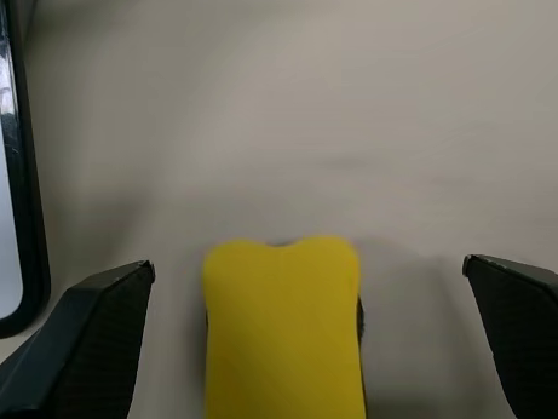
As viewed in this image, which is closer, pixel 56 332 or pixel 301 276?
pixel 56 332

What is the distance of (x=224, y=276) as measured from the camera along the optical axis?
0.328 feet

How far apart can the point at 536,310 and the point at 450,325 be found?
3.0 centimetres

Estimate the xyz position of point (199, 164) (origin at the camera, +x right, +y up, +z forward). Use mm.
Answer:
(-20, 11, 121)

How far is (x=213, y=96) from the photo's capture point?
5.03 inches

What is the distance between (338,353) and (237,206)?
1.80 inches

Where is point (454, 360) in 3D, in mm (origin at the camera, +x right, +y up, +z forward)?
(38, -33, 103)

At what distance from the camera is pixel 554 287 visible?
0.252 feet

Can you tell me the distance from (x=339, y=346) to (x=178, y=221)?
0.168 ft

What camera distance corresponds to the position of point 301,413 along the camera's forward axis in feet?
0.275

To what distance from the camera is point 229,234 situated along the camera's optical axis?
0.387 ft

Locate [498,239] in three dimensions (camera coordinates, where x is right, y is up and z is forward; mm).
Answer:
(52, -7, 115)

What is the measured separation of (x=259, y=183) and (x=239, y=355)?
1.79 inches

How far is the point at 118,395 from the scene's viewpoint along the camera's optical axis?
0.254ft

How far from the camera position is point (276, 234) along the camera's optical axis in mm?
118

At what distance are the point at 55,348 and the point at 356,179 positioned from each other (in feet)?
0.267

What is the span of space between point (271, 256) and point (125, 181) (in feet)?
0.145

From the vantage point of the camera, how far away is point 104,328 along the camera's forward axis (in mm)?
73

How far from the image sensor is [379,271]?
11.4cm

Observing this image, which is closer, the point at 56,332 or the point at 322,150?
the point at 56,332
